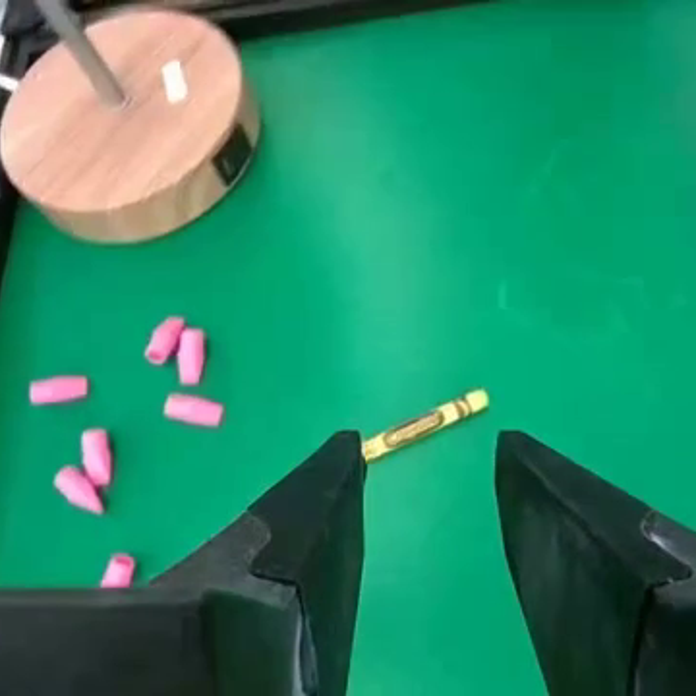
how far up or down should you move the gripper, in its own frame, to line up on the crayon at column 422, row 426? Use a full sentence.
In gripper coordinates, the vertical correction needed to align with the crayon at column 422, row 426 is 0.070 m down.
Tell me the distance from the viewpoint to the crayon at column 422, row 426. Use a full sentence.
Relative to the camera, the crayon at column 422, row 426 sits at a depth of 0.280 m.
